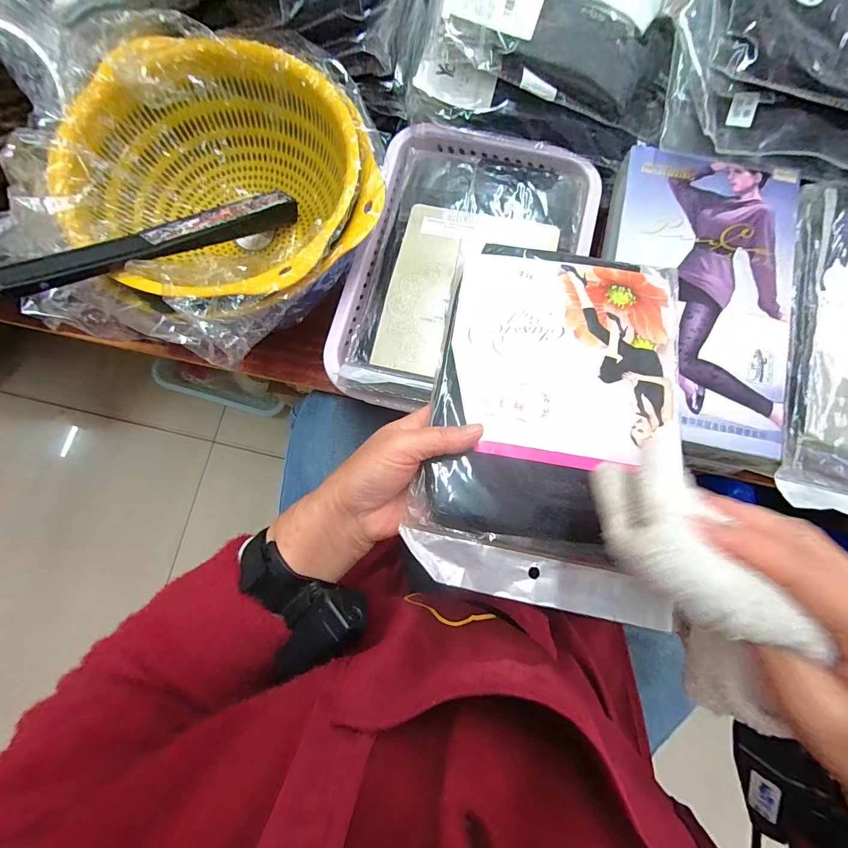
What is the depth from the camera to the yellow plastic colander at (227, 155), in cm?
38.3
